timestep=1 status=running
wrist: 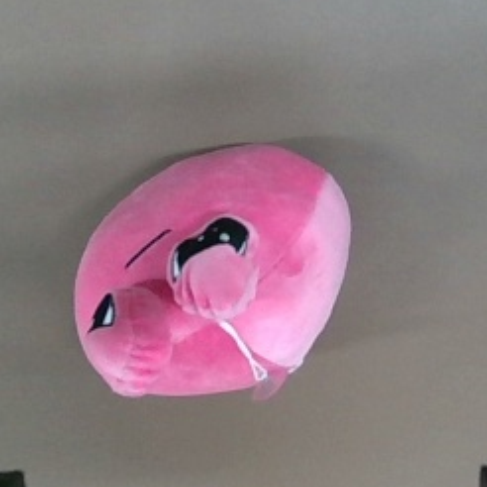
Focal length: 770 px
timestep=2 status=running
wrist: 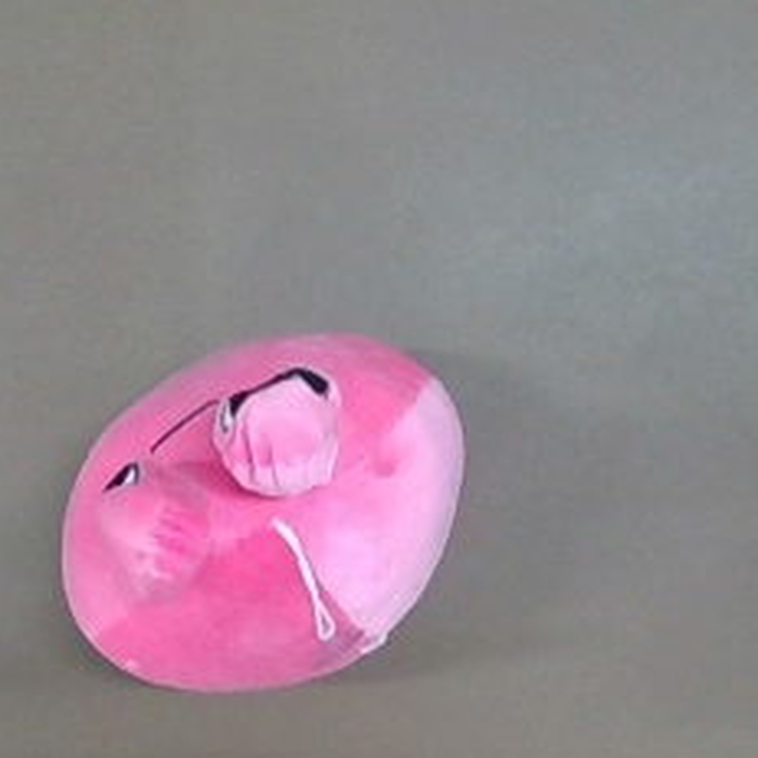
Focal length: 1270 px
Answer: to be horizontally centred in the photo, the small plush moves right.
